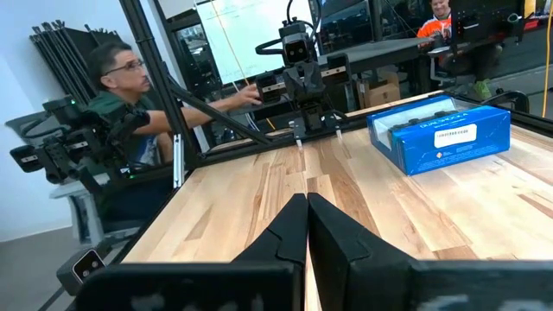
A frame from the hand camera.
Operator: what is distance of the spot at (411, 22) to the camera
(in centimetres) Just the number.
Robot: 322.2
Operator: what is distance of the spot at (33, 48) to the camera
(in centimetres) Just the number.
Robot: 233.9
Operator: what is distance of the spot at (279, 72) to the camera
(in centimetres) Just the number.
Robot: 57.9
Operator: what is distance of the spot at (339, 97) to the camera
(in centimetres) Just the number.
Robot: 111.9
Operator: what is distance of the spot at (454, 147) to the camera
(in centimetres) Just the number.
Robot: 44.1
